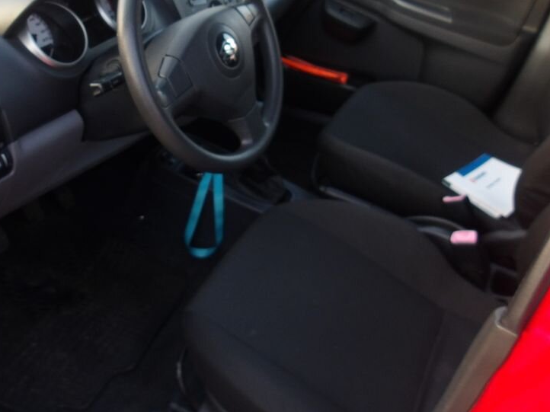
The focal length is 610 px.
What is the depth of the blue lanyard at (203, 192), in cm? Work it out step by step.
Edges: (208, 172), (201, 259)
Physical span ≈ 18.1 cm
Apparent span = sqrt((208 - 201)^2 + (259 - 172)^2) = 87 px
Distance = focal length * physical span / apparent span = 610 * 18.1 / 87 = 126.9 cm
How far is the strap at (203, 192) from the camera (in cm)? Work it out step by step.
Edges: (207, 173), (202, 259)
Physical span ≈ 18.0 cm
Apparent span = sqrt((207 - 202)^2 + (259 - 173)^2) = 86 px
Distance = focal length * physical span / apparent span = 610 * 18.0 / 86 = 127.7 cm
